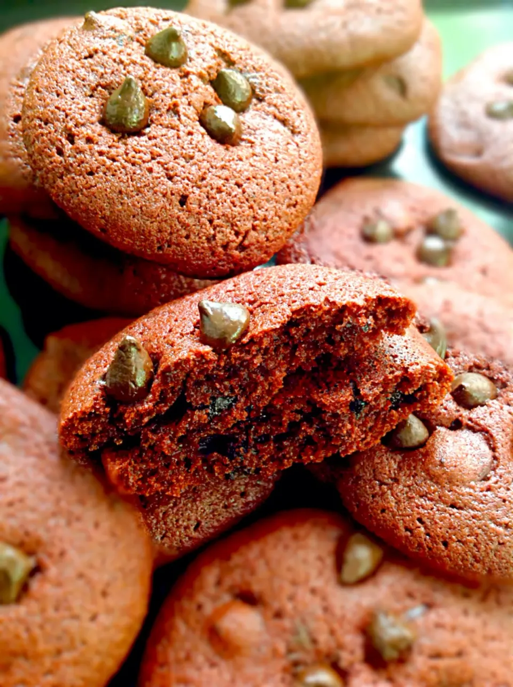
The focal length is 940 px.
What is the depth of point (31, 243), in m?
0.194
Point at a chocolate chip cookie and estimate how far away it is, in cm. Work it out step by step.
Pixel: (172, 139)
Edge pixels: (36, 67), (306, 211)
Span in the image = √((306 - 36)² + (211 - 67)²) = 306 px
Real span ≈ 5.2 cm
Depth = focal length · real span / span in the image = 940 · 5.2 / 306 = 16.0 cm
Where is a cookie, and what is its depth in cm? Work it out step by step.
Pixel: (245, 380)
Edge pixels: (60, 427), (431, 350)
Span in the image = √((431 - 60)² + (427 - 350)²) = 379 px
Real span ≈ 6.2 cm
Depth = focal length · real span / span in the image = 940 · 6.2 / 379 = 15.4 cm
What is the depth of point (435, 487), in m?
0.163
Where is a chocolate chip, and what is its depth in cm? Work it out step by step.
Pixel: (129, 372)
Edge pixels: (124, 402), (134, 339)
Span in the image = √((134 - 124)² + (402 - 339)²) = 64 px
Real span ≈ 1.0 cm
Depth = focal length · real span / span in the image = 940 · 1.0 / 64 = 14.7 cm
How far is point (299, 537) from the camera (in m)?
0.169
